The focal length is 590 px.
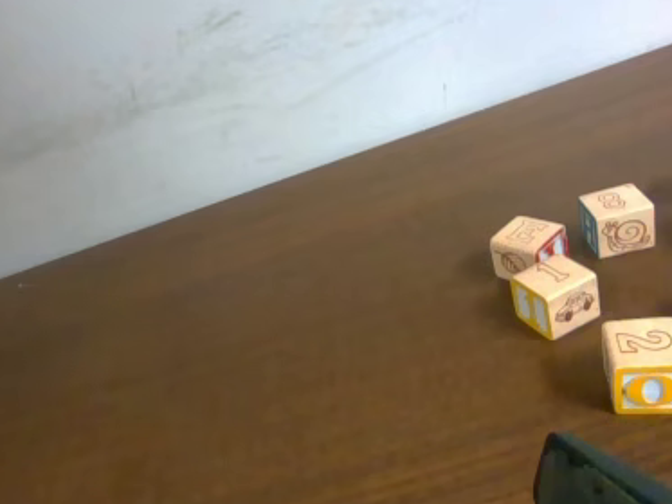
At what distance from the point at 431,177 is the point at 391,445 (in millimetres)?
283

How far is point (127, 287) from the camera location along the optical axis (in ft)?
1.739

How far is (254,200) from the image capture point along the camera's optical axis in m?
0.603

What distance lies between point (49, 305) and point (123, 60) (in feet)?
0.827

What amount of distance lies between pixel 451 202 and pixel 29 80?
0.420m

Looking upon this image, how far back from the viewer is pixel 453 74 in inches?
23.54

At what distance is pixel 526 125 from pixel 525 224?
0.214 meters

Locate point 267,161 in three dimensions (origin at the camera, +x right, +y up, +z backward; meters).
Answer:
(-0.074, 0.096, -0.619)

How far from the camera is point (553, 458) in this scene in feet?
0.315

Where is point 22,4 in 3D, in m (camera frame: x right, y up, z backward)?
(-0.292, 0.232, -0.512)

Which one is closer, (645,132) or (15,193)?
(645,132)

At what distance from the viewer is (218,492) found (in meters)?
0.301

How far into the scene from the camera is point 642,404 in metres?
0.273

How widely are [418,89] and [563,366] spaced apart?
0.366m

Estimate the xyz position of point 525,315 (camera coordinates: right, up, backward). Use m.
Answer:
(0.103, -0.036, -0.341)

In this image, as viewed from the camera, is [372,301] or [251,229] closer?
[372,301]

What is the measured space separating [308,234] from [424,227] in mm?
102

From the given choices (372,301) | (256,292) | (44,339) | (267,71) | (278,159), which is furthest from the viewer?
(278,159)

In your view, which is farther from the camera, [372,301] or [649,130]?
[649,130]

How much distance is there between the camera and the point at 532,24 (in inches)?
22.94

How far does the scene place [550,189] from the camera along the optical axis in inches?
17.74

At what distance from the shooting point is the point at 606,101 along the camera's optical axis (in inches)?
21.33

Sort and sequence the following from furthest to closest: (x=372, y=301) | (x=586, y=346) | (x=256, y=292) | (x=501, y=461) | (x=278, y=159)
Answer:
(x=278, y=159) → (x=256, y=292) → (x=372, y=301) → (x=586, y=346) → (x=501, y=461)
